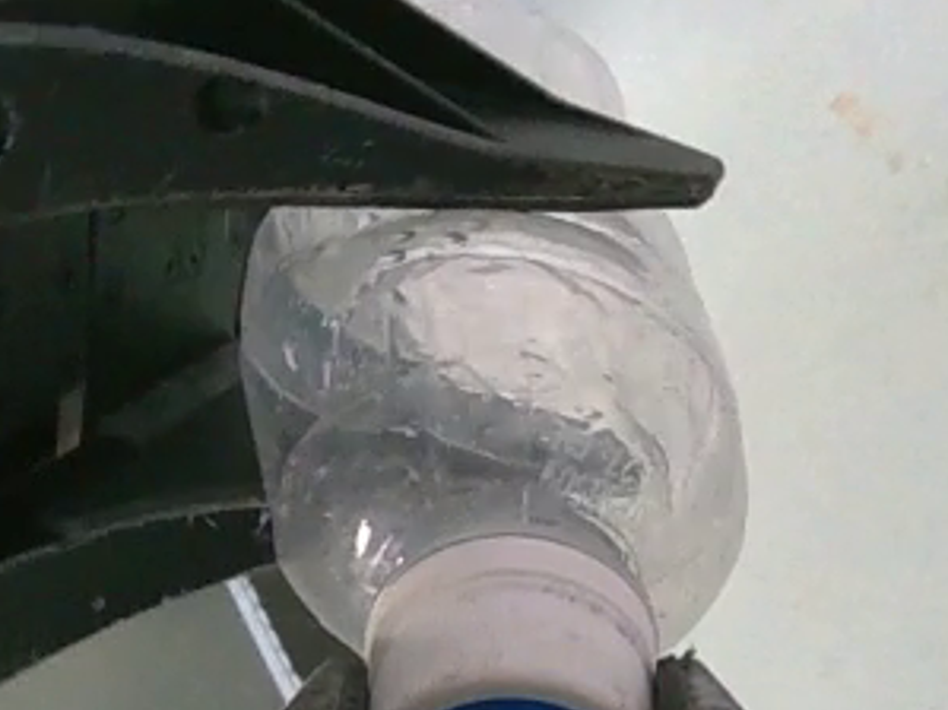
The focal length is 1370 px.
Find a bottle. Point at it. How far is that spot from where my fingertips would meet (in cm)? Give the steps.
Where the fingertips would meet: at (515, 683), depth ≈ 14.9 cm
Bottle: at (496, 423), depth ≈ 16.3 cm
Forward = object depth - fingertip depth = 16.3 - 14.9 = 1.4 cm
Right of the fingertips ≈ -0.2 cm
Down from the fingertips ≈ -2.9 cm
Straight-line distance = sqrt(forward^2 + right^2 + down^2) = sqrt(1.4^2 + (-0.2)^2 + (-2.9)^2) = 3.2 cm
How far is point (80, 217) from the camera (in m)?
0.190
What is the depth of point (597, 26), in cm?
49.3
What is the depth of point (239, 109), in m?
0.171
